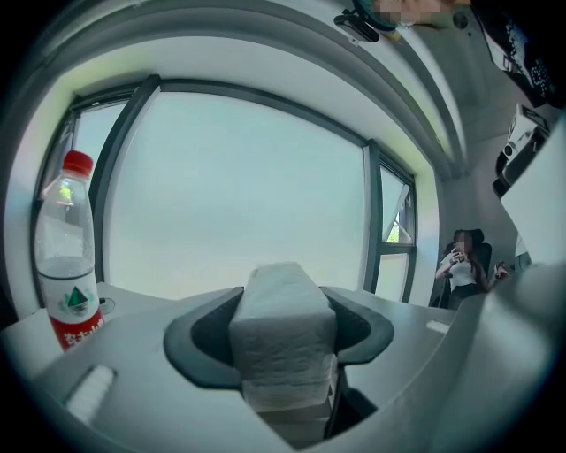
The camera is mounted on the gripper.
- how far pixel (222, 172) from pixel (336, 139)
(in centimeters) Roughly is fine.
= 87
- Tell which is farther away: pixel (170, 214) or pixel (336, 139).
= pixel (336, 139)
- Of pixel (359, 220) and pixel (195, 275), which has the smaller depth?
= pixel (195, 275)
